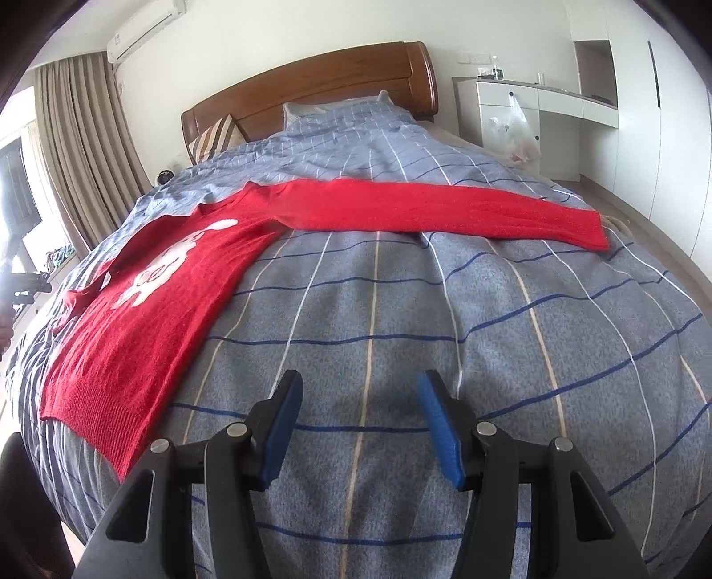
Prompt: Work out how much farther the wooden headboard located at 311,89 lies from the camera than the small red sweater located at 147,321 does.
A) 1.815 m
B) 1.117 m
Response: B

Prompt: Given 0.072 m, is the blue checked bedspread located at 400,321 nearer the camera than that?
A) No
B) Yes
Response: A

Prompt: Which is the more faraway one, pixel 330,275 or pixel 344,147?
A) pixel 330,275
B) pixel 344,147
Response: B

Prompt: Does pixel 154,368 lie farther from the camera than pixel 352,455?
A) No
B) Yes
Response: B

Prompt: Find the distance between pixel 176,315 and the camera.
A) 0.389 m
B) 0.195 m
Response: B

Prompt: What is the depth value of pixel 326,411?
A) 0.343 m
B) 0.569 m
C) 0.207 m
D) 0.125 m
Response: D

